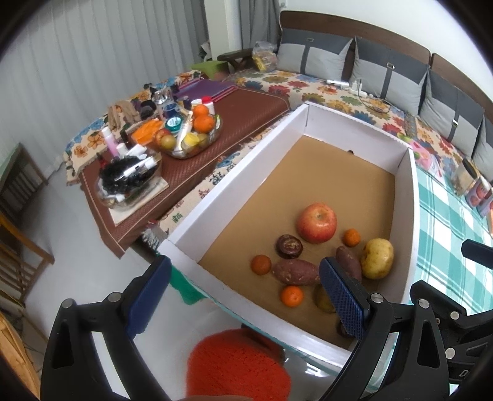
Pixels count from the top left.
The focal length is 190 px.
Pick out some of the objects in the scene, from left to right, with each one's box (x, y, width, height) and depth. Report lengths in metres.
1. pink bottle: [101, 126, 18, 31], 0.560 m
2. glass fruit bowl: [154, 114, 68, 45], 0.535 m
3. glass jar: [154, 87, 19, 35], 0.656 m
4. white cardboard box: [158, 103, 261, 271], 0.256 m
5. small orange: [193, 115, 22, 19], 0.569 m
6. small orange: [193, 104, 16, 13], 0.606 m
7. small orange: [251, 254, 20, 21], 0.276 m
8. purple sweet potato: [272, 259, 48, 26], 0.251 m
9. small orange: [280, 286, 24, 22], 0.243 m
10. red apple: [296, 203, 41, 41], 0.278 m
11. purple sweet potato: [336, 246, 26, 36], 0.252 m
12. small orange: [343, 228, 18, 19], 0.291 m
13. yellow potato: [360, 238, 34, 41], 0.228 m

